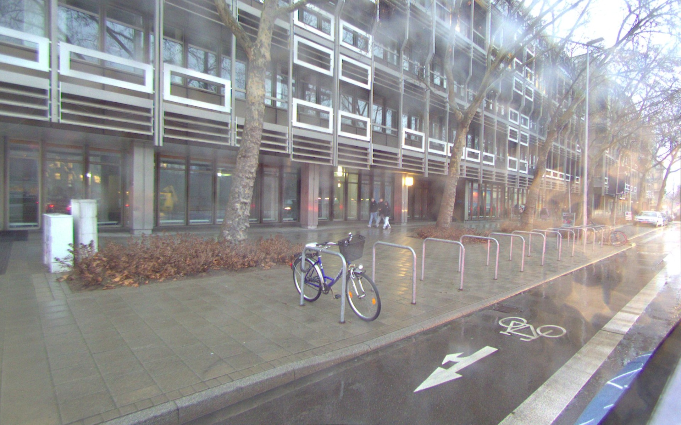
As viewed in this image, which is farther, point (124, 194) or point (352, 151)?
point (352, 151)

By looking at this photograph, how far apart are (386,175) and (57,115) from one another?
19.2 metres

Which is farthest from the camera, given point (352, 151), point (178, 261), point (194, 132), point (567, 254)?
point (352, 151)

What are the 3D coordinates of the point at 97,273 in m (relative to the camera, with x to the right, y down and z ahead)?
(-3.86, 1.02, 5.70)

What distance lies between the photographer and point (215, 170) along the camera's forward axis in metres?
16.4

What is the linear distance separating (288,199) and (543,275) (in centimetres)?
1748

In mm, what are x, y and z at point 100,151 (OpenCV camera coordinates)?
(-9085, -2103, 13569)

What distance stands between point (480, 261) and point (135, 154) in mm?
11278

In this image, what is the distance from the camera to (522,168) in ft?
113

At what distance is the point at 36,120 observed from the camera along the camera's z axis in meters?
9.72

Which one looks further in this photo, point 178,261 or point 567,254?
point 567,254

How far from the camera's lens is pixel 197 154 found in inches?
618

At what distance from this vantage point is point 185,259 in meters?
6.40

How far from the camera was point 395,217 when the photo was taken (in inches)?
881

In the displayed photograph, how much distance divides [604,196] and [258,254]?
5815cm

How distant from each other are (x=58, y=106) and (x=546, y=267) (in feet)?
45.5

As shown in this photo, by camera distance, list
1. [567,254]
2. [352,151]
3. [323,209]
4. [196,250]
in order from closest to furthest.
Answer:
1. [196,250]
2. [567,254]
3. [352,151]
4. [323,209]

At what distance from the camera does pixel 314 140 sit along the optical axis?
49.7ft

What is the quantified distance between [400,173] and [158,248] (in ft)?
57.8

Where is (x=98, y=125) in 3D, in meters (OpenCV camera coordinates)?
(-6.59, -2.21, 9.78)

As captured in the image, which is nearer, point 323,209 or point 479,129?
point 323,209

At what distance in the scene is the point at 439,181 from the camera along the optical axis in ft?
93.5

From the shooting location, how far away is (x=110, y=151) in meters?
13.7
